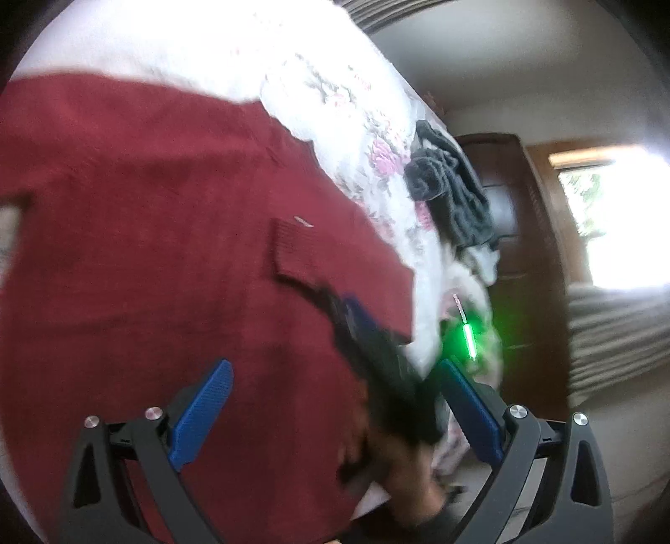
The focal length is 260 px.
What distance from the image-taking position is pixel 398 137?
2.444 ft

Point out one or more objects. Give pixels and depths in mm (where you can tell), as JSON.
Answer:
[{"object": "floral bedsheet", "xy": [356, 126], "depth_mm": 559}, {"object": "green light", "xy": [469, 339]}, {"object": "wooden door", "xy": [511, 251], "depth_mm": 1072}, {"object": "ribbed cuff", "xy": [293, 251], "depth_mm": 319}, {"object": "dark red knitted garment", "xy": [147, 251], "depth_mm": 177}]

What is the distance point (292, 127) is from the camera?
0.385m

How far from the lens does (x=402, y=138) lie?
0.768 meters

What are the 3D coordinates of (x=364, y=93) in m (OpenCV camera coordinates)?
(0.096, -0.606, 0.647)

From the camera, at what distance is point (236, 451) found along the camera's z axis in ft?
0.662

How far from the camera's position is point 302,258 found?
32.9 cm

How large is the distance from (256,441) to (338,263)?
0.871 feet

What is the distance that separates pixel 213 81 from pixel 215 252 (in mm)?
285

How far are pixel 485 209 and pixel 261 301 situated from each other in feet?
3.332

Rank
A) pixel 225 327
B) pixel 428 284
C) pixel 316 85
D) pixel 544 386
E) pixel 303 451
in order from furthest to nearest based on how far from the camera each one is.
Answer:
pixel 544 386 → pixel 428 284 → pixel 316 85 → pixel 303 451 → pixel 225 327

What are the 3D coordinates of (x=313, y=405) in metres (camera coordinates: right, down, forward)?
(-0.026, 0.149, 0.294)

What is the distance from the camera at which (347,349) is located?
20.4 centimetres

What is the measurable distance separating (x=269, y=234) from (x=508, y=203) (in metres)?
1.400

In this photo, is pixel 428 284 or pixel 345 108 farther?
pixel 428 284

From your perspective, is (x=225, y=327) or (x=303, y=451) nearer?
(x=225, y=327)

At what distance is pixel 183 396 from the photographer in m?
0.082

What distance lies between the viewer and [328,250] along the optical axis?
14.67 inches
